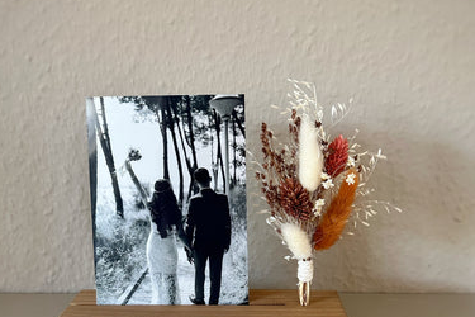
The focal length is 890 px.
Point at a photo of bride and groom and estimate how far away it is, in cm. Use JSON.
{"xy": [167, 199], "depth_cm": 62.5}
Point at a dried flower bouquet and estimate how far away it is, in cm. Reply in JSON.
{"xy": [314, 181], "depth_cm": 60.0}
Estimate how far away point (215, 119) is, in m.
0.62
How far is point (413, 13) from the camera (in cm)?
67.8
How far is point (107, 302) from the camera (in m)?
0.63
